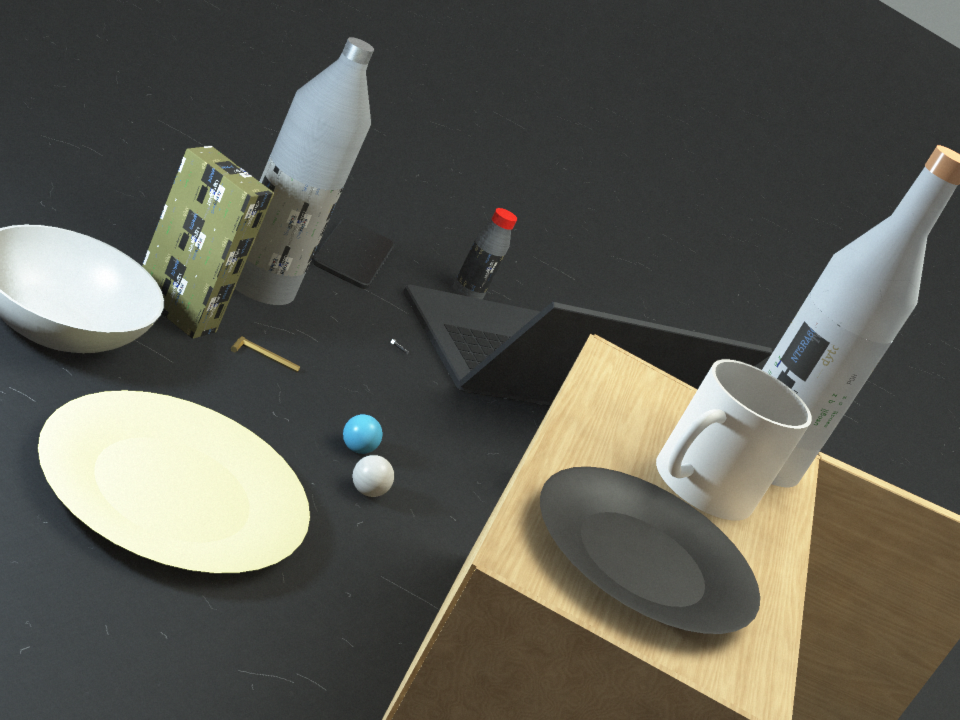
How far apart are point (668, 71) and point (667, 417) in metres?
2.280

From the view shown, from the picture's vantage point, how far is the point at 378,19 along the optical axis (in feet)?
9.234

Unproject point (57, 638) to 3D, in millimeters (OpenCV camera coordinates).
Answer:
(-320, 211, 1149)

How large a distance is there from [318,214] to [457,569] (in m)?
0.457

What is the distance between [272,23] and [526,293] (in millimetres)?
787

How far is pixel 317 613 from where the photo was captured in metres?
1.306

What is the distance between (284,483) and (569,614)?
50.7cm

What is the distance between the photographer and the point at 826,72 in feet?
13.772

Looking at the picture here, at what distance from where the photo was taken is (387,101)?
2.463 metres

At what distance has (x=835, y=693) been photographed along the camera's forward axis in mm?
1459

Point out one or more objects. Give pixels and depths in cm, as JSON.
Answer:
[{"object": "hex key", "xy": [264, 353], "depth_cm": 162.3}, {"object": "bottle", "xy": [308, 174], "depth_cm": 164.7}]

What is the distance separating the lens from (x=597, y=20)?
354.9cm

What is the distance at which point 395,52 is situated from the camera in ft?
8.839

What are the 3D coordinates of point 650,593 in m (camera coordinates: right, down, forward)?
(0.116, 0.159, 1.032)

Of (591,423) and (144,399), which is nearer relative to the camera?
(591,423)

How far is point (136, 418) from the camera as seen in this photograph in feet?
4.633

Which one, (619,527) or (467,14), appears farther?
(467,14)
